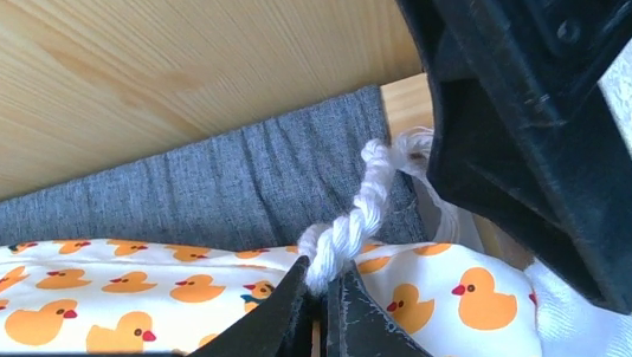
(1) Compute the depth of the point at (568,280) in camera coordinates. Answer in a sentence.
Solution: Measured from the camera, the point at (568,280) is 11.6 cm away.
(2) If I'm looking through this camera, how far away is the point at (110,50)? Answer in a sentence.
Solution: The estimated depth of the point at (110,50) from the camera is 14.8 cm.
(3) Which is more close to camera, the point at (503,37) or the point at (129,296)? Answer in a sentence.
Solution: Between the point at (503,37) and the point at (129,296), the one closer to the camera is the point at (503,37).
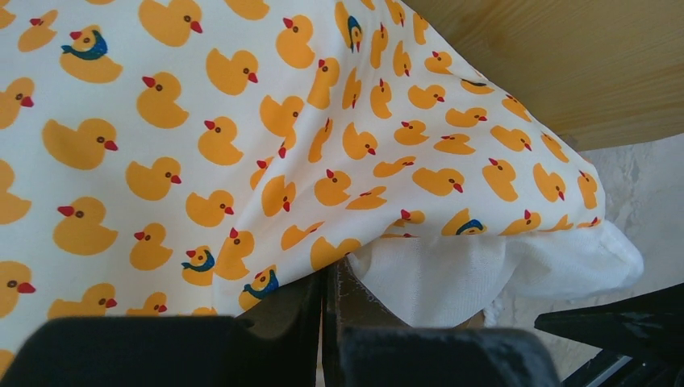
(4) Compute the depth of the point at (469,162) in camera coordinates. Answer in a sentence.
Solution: Measured from the camera, the point at (469,162) is 12.7 cm away.
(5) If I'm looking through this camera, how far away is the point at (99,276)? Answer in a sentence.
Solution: The estimated depth of the point at (99,276) from the camera is 11.1 cm.
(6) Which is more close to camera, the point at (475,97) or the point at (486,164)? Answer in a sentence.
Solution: Between the point at (475,97) and the point at (486,164), the one closer to the camera is the point at (486,164).
